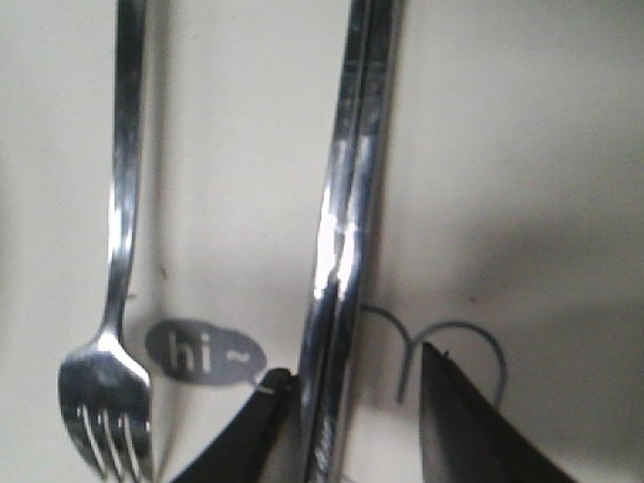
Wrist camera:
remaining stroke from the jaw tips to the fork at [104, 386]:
2.6 centimeters.
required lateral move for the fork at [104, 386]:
Left.
